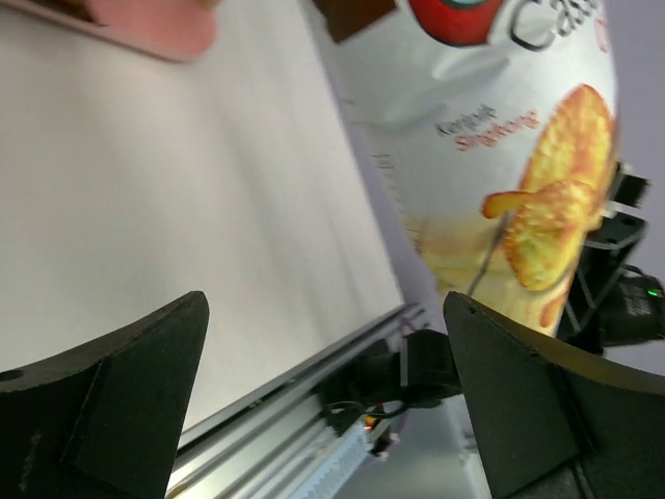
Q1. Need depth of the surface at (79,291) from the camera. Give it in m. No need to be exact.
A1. 0.30 meters.

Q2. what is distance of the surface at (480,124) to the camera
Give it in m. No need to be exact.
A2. 0.15 meters.

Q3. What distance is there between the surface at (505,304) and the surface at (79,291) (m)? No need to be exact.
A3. 0.30 meters.

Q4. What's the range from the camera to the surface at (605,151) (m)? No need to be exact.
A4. 0.16 meters.

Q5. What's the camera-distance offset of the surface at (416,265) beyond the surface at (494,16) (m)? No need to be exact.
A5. 0.69 meters.

